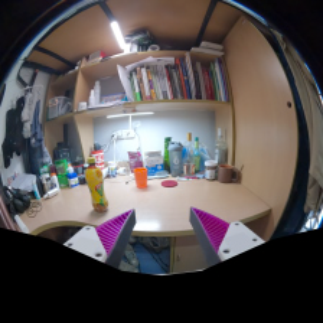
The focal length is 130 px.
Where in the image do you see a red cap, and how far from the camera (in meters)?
(169, 183), 0.695 meters

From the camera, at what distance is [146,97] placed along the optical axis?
25.91 inches

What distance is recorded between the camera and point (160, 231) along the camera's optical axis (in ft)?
1.095

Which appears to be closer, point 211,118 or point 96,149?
point 96,149

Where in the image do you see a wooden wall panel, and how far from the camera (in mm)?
(260, 123), 420 mm

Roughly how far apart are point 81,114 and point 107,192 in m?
0.538

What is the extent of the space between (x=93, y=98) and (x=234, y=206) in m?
0.969

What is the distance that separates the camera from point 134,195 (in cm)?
57.1

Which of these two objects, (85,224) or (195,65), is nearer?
(85,224)

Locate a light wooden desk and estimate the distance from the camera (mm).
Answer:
[152,206], 472 mm

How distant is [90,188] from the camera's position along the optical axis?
1.276 ft

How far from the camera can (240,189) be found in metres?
0.554

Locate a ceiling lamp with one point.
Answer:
(118, 32)

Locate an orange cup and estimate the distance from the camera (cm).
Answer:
(140, 176), 63.9 cm

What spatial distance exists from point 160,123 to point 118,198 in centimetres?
72.6

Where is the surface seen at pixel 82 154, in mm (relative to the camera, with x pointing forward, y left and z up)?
(789, 580, 42)

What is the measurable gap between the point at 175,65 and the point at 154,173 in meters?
0.729

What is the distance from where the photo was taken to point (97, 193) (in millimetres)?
396

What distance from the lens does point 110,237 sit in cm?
8.4

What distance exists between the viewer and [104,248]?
6.5 centimetres

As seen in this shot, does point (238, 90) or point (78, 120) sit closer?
point (238, 90)

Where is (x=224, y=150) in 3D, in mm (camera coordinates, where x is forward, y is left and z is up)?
(755, -406, 66)
